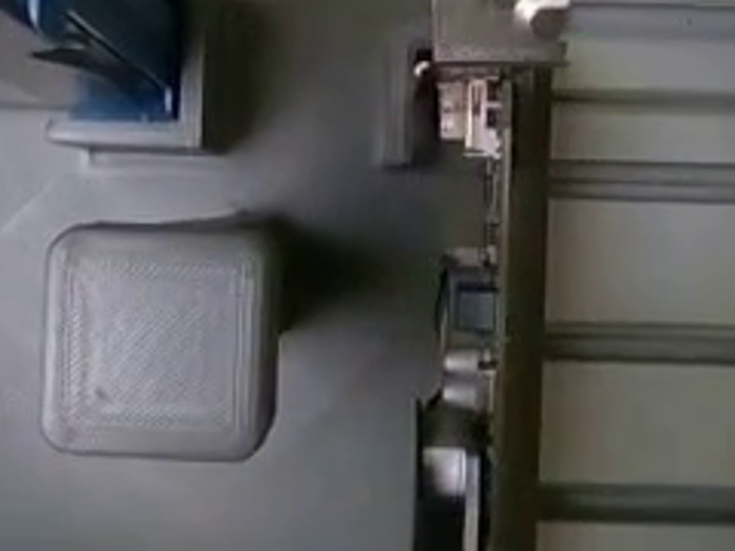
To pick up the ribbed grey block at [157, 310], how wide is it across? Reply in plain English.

The ribbed grey block at [157, 310] measures 2.8 centimeters across.

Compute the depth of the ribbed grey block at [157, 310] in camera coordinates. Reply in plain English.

The z-distance from the camera to the ribbed grey block at [157, 310] is 15.0 centimeters.

